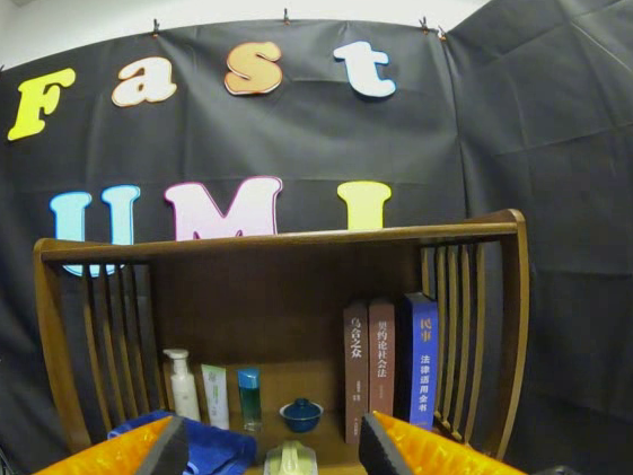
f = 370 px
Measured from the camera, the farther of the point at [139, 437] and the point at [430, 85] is the point at [430, 85].
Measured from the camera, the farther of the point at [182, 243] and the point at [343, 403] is the point at [343, 403].
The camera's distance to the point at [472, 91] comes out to 122.6 centimeters.
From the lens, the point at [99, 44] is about 114.5 centimeters away.
